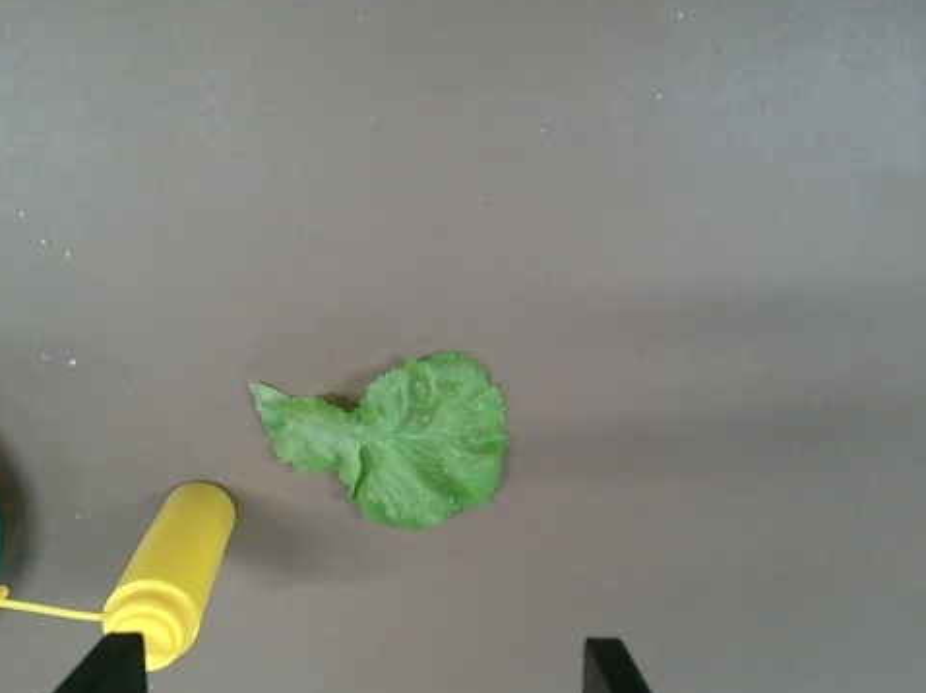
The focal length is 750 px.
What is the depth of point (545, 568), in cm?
52.4
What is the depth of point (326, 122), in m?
0.445
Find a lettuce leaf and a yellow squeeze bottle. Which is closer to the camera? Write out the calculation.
Lettuce leaf: pixel (419, 451), depth ≈ 48.7 cm
Yellow squeeze bottle: pixel (159, 597), depth ≈ 37.6 cm
Depths: 37.6 < 48.7
Closer: yellow squeeze bottle
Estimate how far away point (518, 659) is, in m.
0.542
